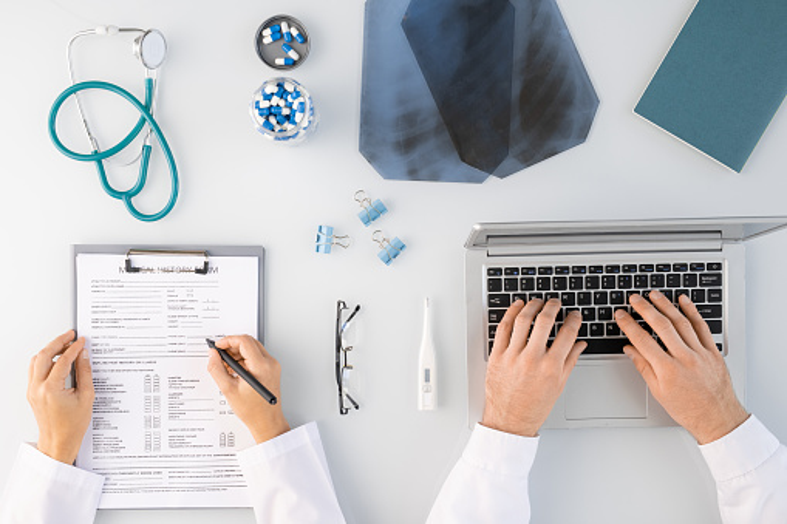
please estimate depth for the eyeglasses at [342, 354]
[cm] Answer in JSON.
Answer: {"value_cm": 102.0}
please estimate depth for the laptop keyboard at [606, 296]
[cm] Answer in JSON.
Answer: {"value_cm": 97.8}
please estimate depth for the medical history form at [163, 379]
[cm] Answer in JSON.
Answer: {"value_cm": 101.9}
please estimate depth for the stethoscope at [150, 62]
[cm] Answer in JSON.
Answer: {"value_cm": 98.6}
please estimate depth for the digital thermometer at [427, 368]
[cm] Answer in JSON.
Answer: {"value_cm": 100.8}
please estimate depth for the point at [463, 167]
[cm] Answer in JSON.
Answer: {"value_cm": 101.3}
